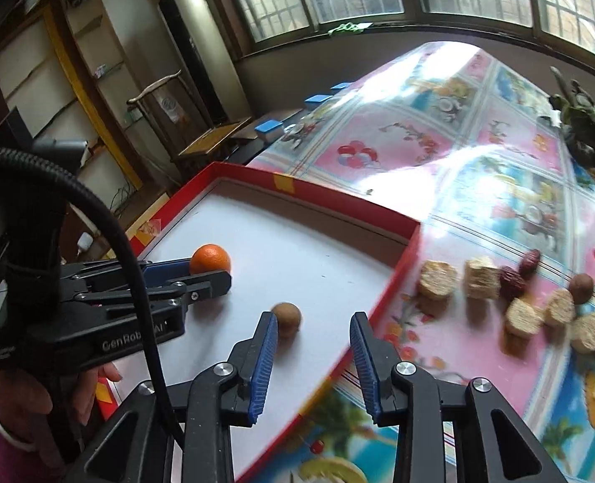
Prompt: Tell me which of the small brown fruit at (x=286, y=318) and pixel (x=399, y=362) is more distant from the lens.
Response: small brown fruit at (x=286, y=318)

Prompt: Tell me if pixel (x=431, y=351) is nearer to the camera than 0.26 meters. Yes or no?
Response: Yes.

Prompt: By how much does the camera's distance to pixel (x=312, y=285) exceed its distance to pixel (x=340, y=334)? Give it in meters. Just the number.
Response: 0.031

